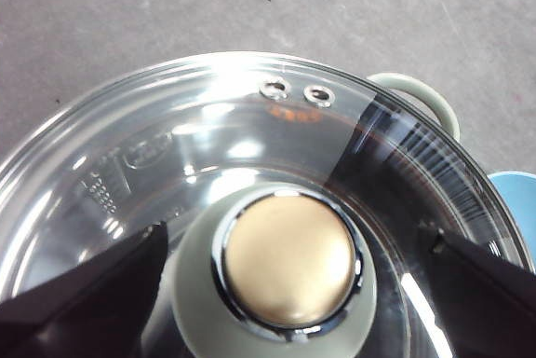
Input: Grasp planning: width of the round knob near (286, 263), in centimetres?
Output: 4.0 centimetres.
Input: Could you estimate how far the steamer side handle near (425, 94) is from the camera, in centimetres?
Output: 26.2 centimetres.
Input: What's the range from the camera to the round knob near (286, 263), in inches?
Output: 5.1 inches.
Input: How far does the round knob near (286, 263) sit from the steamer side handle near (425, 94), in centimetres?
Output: 17.2 centimetres.
